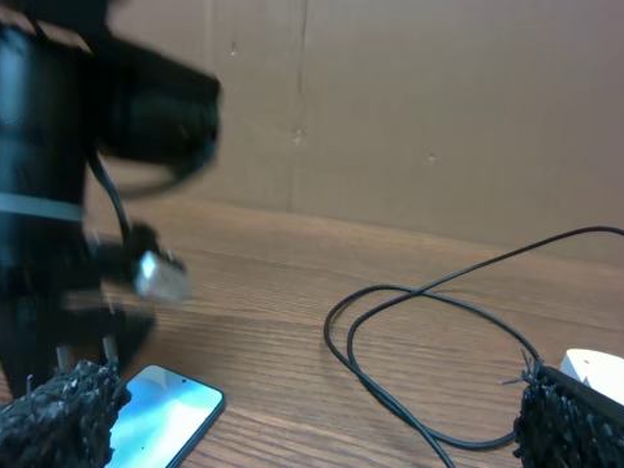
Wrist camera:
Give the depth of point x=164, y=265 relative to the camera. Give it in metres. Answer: about 0.262 m
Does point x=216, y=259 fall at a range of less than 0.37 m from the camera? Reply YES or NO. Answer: NO
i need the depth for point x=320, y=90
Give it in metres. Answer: about 0.569 m
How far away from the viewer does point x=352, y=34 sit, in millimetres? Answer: about 534 mm
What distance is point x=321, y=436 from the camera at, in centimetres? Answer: about 29.7 cm
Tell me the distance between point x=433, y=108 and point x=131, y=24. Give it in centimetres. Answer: about 43.1 cm
